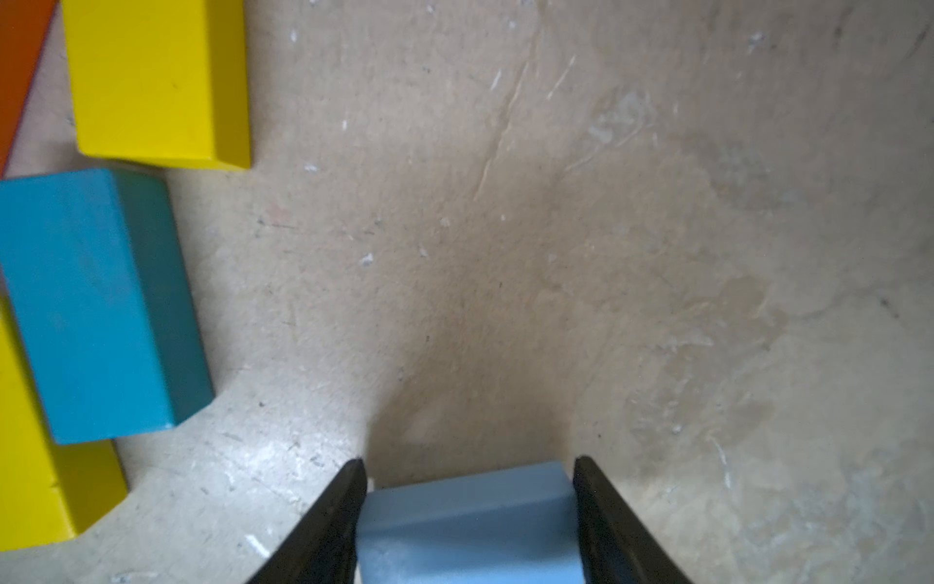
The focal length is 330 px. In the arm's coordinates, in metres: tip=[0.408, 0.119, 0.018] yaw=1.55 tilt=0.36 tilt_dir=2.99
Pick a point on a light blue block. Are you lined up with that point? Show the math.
Light blue block: pixel (468, 526)
Going straight down, the gripper lands at: (466, 478)
Gap right in the image ≈ -0.001 m
Gap up in the image ≈ -0.005 m
Image right, in the arm's axes = (cos(yaw), sin(yaw)) = (cos(1.55), sin(1.55)) = (0.021, 1.000)
Image up, in the arm's axes = (-sin(yaw), cos(yaw)) = (-1.000, 0.021)
Move = gap right × image right + gap up × image up = -0.001 × (0.021, 1.000) + (-0.005) × (-1.000, 0.021) = (0.005, -0.001) m
Target = tip + move = (0.408, 0.119) + (0.005, -0.001) = (0.413, 0.118) m
Distance to move = √(0.005² + (-0.001)²) = 0.005 m
Lined up (within 0.02 m)? 0.005 < 0.02, so yes
